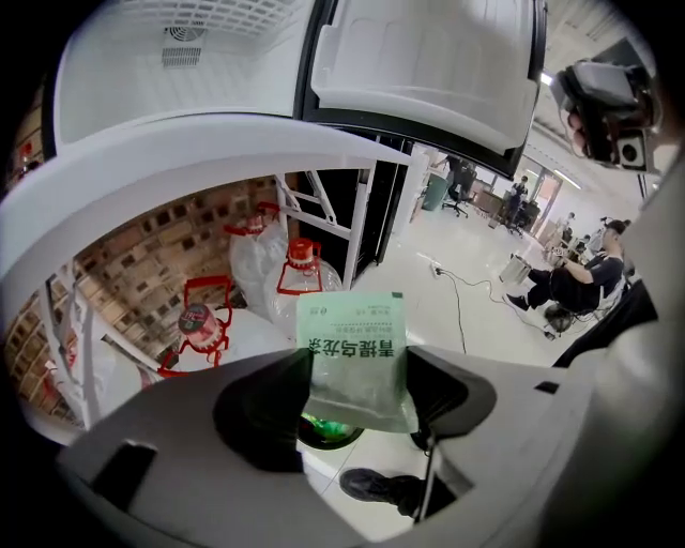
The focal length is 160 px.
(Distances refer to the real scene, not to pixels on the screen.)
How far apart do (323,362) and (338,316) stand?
0.091 ft

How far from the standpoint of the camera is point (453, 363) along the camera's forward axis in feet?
0.182

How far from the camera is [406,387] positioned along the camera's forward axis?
7.6 centimetres

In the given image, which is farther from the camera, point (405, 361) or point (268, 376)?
point (405, 361)

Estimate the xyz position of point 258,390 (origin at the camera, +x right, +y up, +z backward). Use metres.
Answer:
(-0.032, -0.041, -0.046)

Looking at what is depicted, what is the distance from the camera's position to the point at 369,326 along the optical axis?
8.7 centimetres

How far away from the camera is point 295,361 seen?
0.070 m

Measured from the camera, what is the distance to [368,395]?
0.075 meters

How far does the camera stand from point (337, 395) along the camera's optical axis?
0.078 metres

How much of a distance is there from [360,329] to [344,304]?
0.67 inches

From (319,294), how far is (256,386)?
0.197 feet

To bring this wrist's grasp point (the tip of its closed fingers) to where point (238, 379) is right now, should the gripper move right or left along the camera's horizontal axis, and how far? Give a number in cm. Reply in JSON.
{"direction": "left", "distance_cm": 4.9}

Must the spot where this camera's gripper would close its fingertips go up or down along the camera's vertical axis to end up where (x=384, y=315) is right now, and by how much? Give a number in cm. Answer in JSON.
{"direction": "up", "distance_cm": 3.0}

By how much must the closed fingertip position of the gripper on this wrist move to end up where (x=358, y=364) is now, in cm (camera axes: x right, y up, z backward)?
(-0.3, 0.4, 2.8)

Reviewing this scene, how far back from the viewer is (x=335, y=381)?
0.080 meters

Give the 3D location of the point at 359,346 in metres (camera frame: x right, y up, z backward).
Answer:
(0.006, -0.039, -0.084)

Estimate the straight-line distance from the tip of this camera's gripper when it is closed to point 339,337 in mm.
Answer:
31

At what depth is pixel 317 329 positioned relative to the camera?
91 millimetres

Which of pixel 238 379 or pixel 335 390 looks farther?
pixel 335 390

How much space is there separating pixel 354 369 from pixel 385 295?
0.046m

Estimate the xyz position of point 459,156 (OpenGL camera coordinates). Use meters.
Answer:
(0.171, 0.183, -0.187)

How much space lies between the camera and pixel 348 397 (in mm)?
76

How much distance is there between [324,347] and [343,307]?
0.025 m

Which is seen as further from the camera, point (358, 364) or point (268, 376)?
point (358, 364)
